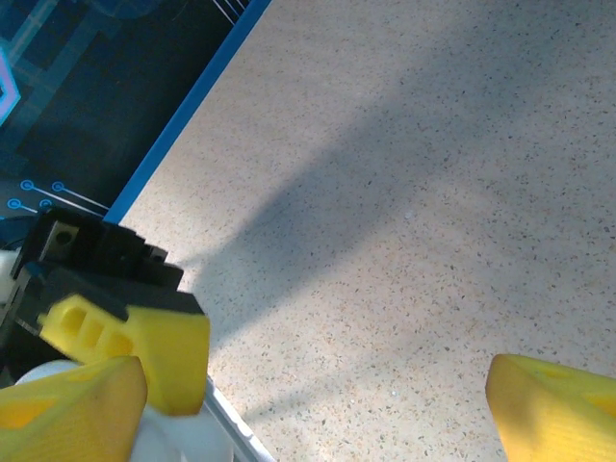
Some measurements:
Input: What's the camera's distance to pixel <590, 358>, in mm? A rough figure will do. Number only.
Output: 280
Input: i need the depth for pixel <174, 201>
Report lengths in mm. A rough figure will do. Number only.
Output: 602
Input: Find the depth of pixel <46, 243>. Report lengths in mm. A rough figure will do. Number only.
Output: 156
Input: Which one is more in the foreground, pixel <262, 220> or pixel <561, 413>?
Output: pixel <561, 413>
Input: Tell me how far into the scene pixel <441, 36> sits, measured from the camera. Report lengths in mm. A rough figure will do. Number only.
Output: 457
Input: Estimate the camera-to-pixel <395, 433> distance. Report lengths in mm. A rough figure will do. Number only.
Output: 327
